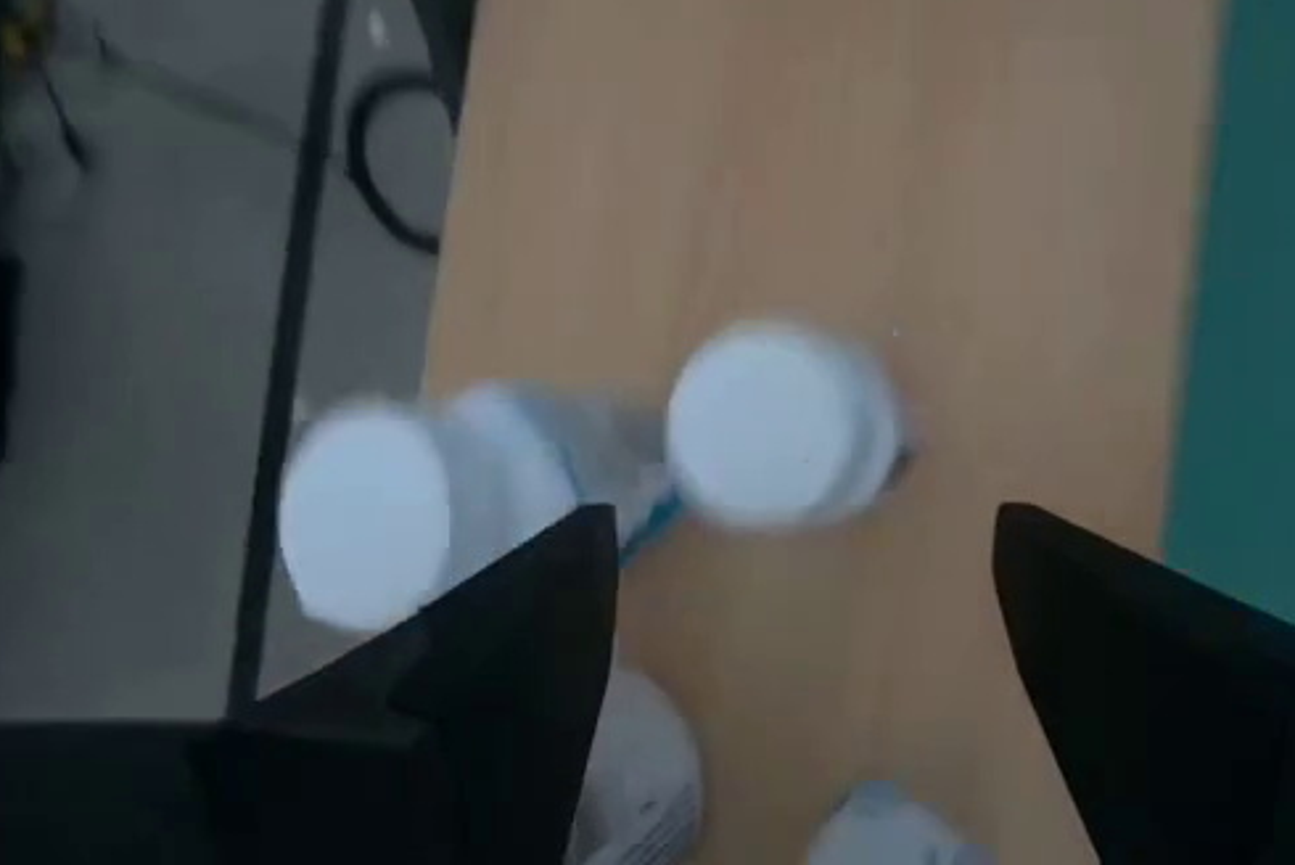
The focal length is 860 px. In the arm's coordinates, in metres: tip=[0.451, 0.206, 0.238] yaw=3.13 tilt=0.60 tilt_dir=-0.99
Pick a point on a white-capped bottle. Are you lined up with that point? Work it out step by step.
White-capped bottle: pixel (778, 421)
Where the gripper would land if lowered vertically: (922, 534)
Error right in the image ≈ -0.014 m
Error up in the image ≈ 0.021 m
Image right, in the arm's axes = (cos(yaw), sin(yaw)) = (cos(3.13), sin(3.13)) = (-1.000, 0.012)
Image up, in the arm's axes = (-sin(yaw), cos(yaw)) = (-0.012, -1.000)
Move = error right × image right + error up × image up = -0.014 × (-1.000, 0.012) + 0.021 × (-0.012, -1.000) = (0.014, -0.021) m
Target = tip + move = (0.451, 0.206) + (0.014, -0.021) = (0.465, 0.185) m
Distance to move = √(0.014² + (-0.021)²) = 0.025 m
Lined up (within 0.02 m)? 0.025 ≥ 0.02, so no
